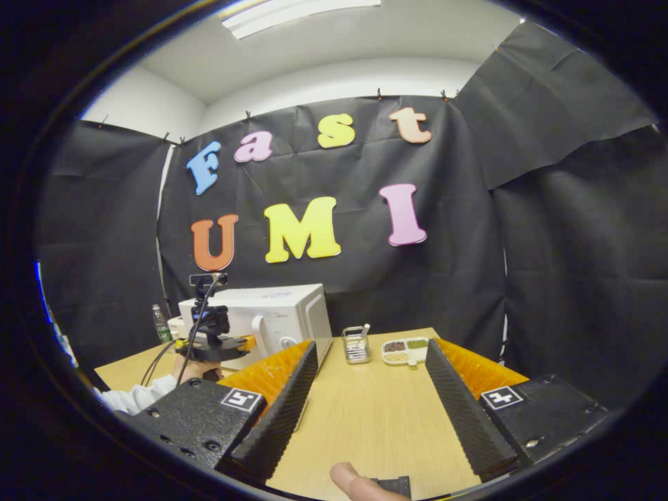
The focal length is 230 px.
<question>Distance of the microwave @ [275, 313] from the lens? Not visible? Then just say n/a.</question>
<answer>481 millimeters</answer>
<question>Measure how far pixel [376, 355] and pixel [438, 143] are from each other.</question>
<answer>1029 millimeters</answer>
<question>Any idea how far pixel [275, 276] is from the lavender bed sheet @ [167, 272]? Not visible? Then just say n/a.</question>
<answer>n/a</answer>
